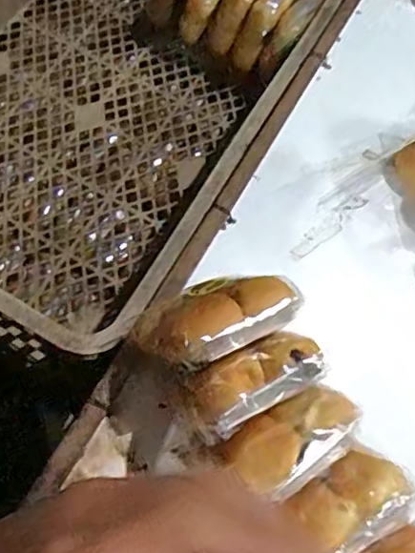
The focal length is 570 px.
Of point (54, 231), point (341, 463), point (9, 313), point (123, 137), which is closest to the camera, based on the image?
point (341, 463)

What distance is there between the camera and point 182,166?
725mm

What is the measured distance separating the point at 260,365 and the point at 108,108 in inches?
18.75

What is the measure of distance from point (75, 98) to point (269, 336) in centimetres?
48.9

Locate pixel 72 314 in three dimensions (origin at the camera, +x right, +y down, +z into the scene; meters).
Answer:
(-0.150, 0.041, 0.628)

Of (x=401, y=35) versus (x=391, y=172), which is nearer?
(x=391, y=172)

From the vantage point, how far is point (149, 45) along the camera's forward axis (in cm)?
78.9

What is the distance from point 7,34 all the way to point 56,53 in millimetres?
75

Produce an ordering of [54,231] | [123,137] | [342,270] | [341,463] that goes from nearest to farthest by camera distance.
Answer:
[341,463]
[342,270]
[54,231]
[123,137]

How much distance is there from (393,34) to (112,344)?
0.500 metres

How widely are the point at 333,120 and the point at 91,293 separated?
1.062ft

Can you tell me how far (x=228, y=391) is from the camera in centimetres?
39.1

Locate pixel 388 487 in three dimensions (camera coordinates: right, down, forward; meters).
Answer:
(0.108, 0.127, 0.383)

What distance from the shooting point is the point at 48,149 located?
70.4 centimetres

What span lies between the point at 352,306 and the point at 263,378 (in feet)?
0.565

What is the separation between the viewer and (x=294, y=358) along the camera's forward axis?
1.322 feet

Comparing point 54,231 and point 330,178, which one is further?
point 54,231

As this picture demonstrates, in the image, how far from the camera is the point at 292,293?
41.7 cm

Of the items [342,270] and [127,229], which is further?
[127,229]

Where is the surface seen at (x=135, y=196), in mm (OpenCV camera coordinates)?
(-90, -100, 699)

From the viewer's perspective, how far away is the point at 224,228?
1.791 feet

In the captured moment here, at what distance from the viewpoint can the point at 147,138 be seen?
73.5 centimetres

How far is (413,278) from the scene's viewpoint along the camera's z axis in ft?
1.851
